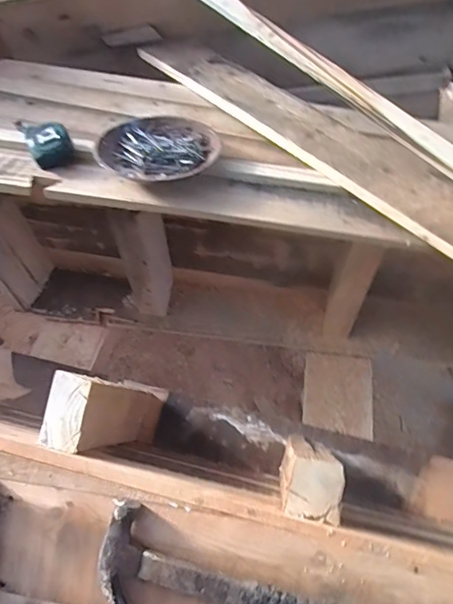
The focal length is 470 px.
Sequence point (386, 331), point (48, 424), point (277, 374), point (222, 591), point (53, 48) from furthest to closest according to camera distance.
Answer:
point (277, 374), point (53, 48), point (386, 331), point (48, 424), point (222, 591)

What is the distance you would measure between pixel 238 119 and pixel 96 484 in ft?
1.989

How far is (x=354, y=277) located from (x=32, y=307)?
66.0 cm

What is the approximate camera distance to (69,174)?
0.715 m

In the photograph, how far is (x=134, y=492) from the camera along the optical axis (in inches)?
21.57

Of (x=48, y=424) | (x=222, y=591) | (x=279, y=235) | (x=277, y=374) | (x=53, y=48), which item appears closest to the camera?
(x=222, y=591)

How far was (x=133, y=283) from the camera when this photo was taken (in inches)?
34.59

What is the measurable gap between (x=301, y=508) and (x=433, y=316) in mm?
468

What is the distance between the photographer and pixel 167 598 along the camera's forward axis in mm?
524

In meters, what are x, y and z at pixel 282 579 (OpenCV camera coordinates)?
(0.063, 0.312, 0.522)

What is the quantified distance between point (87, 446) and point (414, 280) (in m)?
0.602

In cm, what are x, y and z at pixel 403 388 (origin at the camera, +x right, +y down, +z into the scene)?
(52.8, 25.8, 139.4)

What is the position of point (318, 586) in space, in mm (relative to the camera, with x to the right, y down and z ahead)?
(102, 314, 512)

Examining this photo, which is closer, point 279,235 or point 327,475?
point 327,475

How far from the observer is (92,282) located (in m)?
1.001

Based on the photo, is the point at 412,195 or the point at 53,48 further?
the point at 53,48

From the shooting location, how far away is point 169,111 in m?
0.814

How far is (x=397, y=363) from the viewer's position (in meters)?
1.418

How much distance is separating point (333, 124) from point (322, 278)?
0.891 ft

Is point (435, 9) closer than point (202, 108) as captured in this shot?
No

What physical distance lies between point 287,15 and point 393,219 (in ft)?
1.588

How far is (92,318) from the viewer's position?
38.91 inches

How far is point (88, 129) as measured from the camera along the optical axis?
0.809 metres
